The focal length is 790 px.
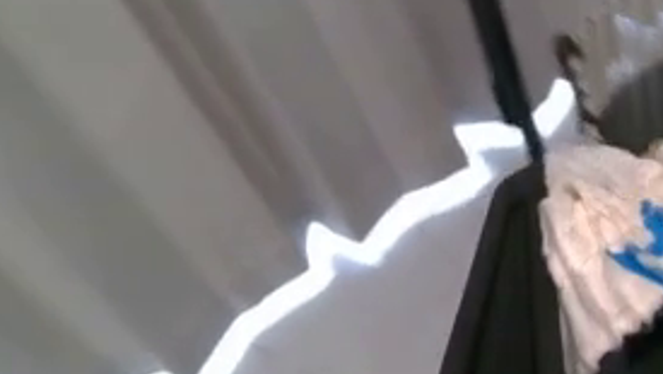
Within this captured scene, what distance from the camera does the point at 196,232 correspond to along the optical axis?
1340 millimetres

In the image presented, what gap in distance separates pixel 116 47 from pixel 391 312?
605 mm

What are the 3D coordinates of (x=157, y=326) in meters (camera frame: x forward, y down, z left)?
(1.377, 0.236, 0.281)

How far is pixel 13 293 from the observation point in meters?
1.25

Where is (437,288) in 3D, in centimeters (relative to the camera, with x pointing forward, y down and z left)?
(136.0, 17.9, -18.7)

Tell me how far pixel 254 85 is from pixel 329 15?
0.16 m

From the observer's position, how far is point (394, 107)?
141.1 centimetres

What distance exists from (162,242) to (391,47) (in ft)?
1.62

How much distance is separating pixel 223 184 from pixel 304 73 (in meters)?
0.22

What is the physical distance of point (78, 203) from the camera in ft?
4.03

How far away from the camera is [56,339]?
1.31 metres

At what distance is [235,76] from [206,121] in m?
0.08

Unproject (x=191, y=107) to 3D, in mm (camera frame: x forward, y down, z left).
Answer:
(1243, -118, 202)

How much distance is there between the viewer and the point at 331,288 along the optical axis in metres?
1.45

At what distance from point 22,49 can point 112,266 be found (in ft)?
1.18

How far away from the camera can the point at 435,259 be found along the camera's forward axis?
140.9 centimetres

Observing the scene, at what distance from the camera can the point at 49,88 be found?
1143 mm

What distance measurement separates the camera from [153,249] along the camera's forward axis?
4.331 feet
